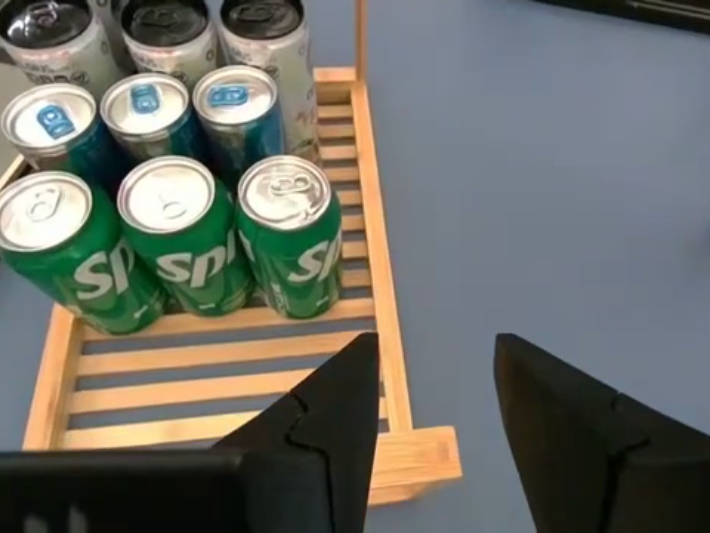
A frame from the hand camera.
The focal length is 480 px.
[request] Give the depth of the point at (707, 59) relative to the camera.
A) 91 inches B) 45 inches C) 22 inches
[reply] C) 22 inches
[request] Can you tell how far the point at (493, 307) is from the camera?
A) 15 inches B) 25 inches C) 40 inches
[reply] A) 15 inches
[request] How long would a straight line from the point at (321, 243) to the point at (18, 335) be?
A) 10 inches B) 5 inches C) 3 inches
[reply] A) 10 inches
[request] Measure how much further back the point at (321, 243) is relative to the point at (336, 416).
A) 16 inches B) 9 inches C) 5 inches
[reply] B) 9 inches
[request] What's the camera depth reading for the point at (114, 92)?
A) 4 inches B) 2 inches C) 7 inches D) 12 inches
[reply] D) 12 inches
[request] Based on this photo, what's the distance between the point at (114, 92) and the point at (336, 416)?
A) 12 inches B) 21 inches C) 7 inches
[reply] A) 12 inches
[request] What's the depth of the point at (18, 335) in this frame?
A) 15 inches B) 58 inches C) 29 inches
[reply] A) 15 inches
